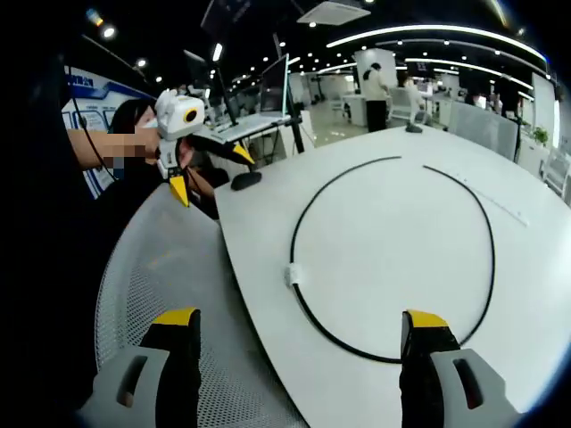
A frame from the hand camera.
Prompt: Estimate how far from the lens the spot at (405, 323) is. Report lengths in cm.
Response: 8.5

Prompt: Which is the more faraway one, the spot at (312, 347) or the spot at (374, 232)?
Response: spot at (374, 232)

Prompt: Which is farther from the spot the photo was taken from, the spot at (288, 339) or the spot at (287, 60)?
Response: spot at (287, 60)

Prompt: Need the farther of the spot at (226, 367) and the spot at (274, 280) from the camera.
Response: spot at (274, 280)

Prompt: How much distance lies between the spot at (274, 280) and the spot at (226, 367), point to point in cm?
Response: 14.7

